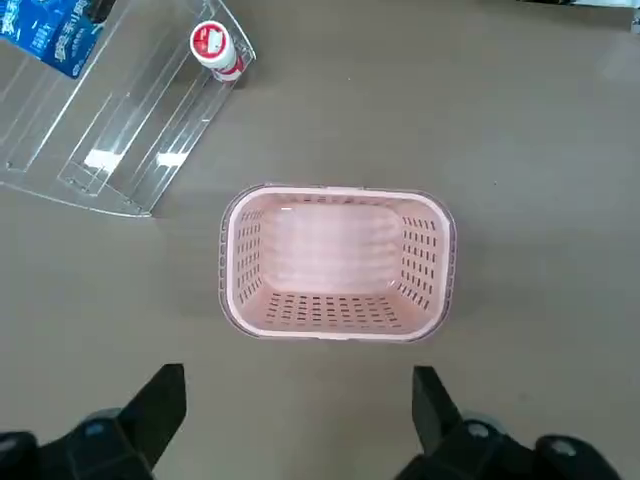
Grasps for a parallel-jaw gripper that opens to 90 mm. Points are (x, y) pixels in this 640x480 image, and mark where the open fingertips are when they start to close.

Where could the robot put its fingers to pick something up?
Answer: [[193, 65], [238, 36]]

